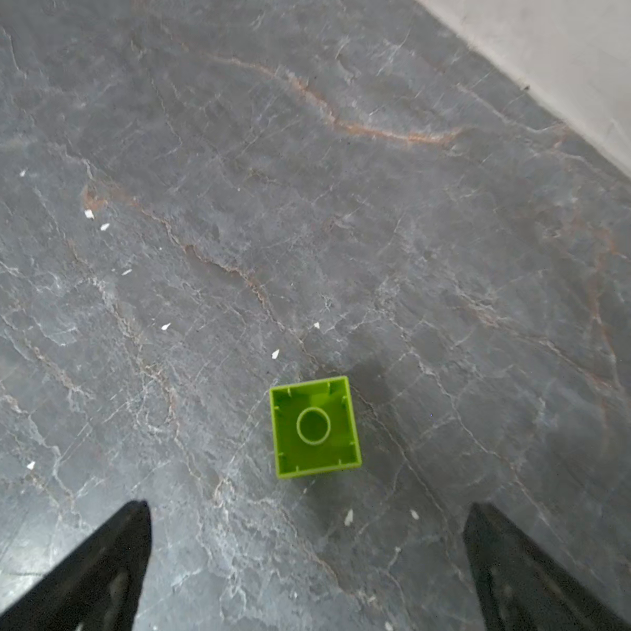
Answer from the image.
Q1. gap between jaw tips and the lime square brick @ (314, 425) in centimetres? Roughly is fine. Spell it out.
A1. Five centimetres.

